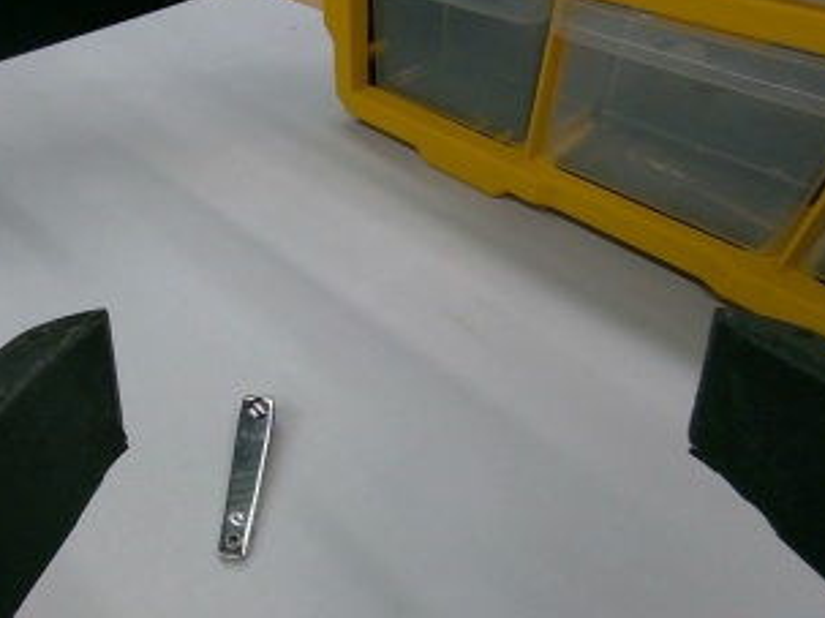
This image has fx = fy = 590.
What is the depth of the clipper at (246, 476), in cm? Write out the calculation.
Actual span ≈ 5.6 cm
Edges: (234, 560), (259, 399)
Apparent span = sqrt((259 - 234)^2 + (560 - 399)^2) = 163 px
Depth = focal length * actual span / apparent span = 590 * 5.6 / 163 = 20.3 cm
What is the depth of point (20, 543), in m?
0.070
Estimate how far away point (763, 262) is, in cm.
24.0
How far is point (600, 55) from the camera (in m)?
0.254
